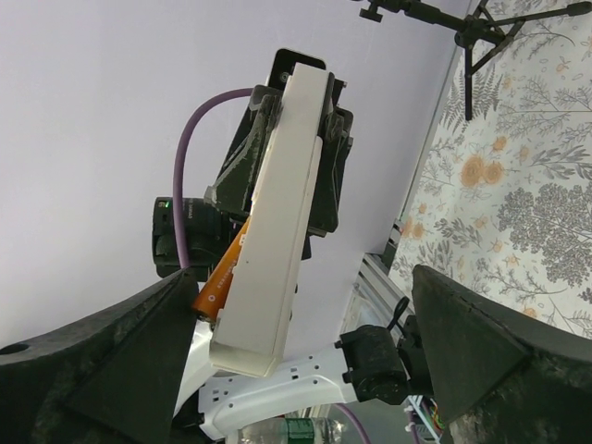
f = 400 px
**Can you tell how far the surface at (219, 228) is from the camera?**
12.7 in

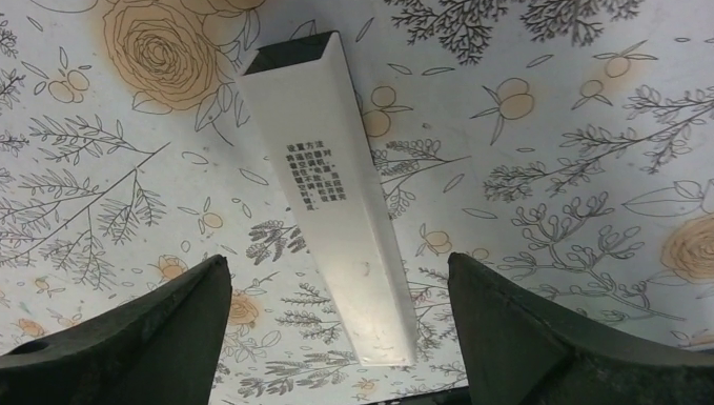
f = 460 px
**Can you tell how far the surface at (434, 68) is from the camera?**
5.8 in

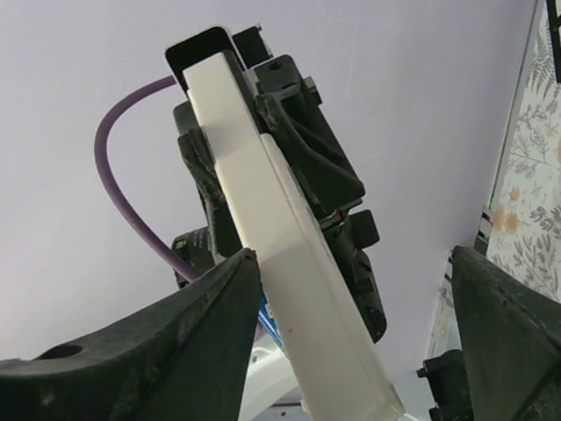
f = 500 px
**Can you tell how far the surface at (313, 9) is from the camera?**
25.7 in

